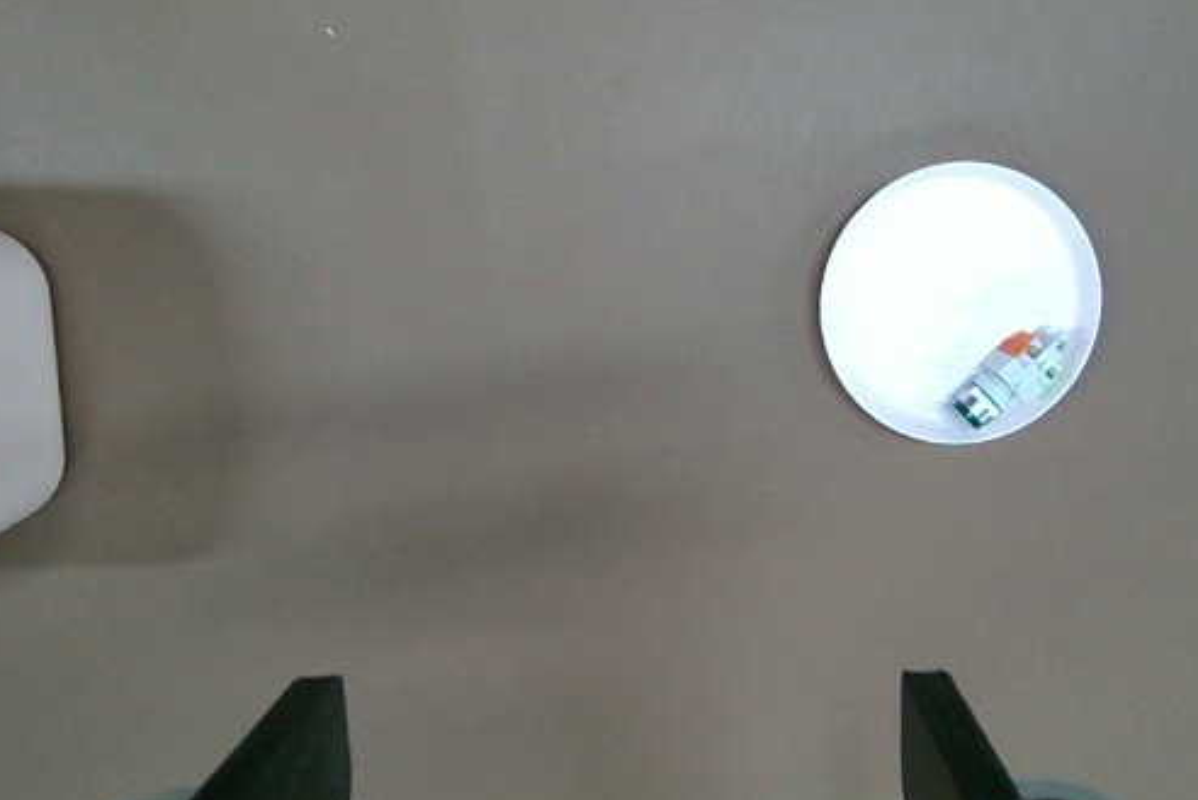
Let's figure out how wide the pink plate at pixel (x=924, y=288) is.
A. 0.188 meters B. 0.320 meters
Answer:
A
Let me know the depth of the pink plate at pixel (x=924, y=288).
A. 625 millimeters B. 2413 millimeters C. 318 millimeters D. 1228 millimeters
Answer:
A
